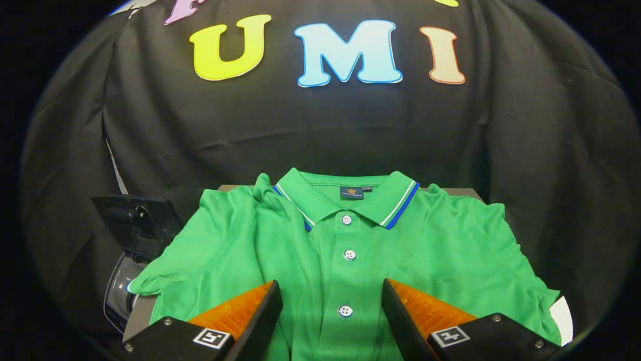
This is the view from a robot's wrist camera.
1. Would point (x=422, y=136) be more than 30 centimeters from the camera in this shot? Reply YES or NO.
YES.
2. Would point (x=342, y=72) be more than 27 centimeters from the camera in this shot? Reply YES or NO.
YES.
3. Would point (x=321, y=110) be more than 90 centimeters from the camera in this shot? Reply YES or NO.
NO.
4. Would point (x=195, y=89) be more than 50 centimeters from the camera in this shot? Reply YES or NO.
YES.
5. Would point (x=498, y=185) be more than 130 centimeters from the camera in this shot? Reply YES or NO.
NO.
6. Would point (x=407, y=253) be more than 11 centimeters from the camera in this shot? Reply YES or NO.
YES.
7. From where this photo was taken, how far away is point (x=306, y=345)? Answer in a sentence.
It's about 10.2 centimeters away.
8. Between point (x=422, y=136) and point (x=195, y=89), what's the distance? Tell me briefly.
Just about 86.3 centimeters.
